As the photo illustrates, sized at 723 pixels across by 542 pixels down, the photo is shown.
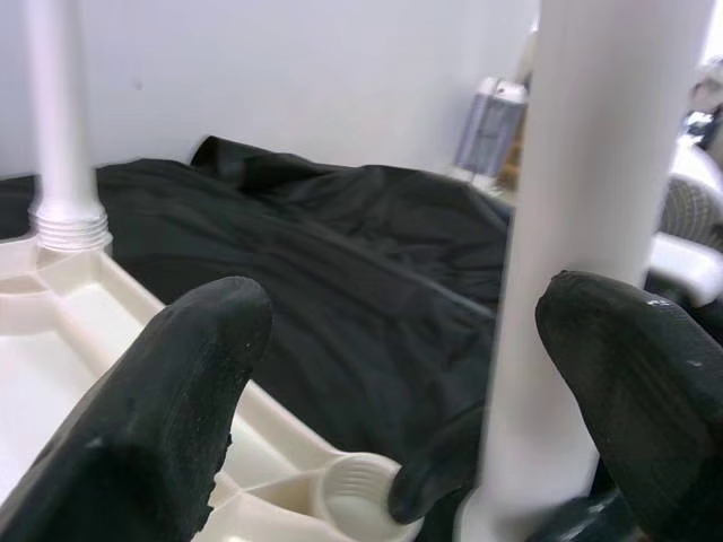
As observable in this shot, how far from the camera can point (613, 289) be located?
81 millimetres

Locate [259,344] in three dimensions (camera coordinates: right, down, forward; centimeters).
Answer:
(-2.2, 1.6, 9.3)

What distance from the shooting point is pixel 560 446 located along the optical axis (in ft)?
0.356

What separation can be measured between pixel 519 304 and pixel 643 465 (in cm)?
4.4

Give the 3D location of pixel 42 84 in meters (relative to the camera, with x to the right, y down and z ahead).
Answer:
(-0.249, -0.138, 0.347)

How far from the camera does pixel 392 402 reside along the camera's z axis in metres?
0.354

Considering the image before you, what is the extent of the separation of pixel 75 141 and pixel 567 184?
1.241 ft

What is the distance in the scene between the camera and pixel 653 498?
0.066 meters

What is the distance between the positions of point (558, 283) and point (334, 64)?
78.4 centimetres

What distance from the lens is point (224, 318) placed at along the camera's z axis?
7.7 cm

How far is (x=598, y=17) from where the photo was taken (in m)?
0.082

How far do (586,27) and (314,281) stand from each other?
382mm

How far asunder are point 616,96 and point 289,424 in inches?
9.87

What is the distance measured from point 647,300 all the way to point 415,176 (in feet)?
2.004

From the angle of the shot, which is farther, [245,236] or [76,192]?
[245,236]

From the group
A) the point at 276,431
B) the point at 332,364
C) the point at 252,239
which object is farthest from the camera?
the point at 252,239

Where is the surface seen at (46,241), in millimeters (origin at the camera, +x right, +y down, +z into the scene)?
(-245, -18, 345)

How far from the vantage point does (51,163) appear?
13.90 inches

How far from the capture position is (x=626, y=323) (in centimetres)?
7.2

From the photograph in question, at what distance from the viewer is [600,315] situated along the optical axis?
7.8cm

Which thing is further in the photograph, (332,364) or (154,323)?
(332,364)

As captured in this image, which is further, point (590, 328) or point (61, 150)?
point (61, 150)

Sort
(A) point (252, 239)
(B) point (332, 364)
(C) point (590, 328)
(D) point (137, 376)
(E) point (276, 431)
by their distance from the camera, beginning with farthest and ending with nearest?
(A) point (252, 239)
(B) point (332, 364)
(E) point (276, 431)
(C) point (590, 328)
(D) point (137, 376)
